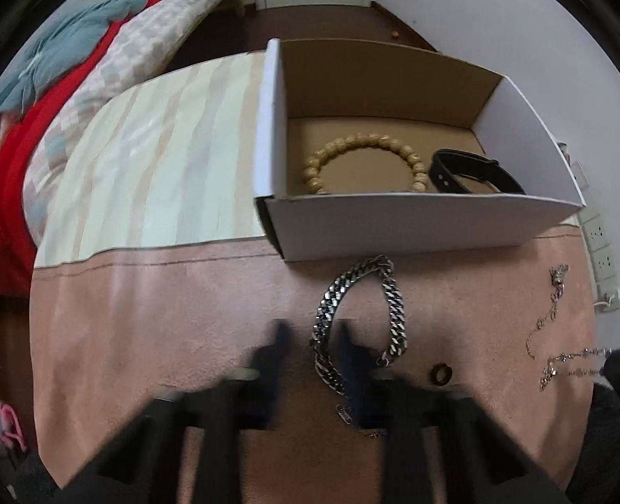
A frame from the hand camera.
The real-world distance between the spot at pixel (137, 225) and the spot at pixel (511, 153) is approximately 274 mm.
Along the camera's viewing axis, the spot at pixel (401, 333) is 122 mm out.
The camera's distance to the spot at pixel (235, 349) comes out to 120 mm.
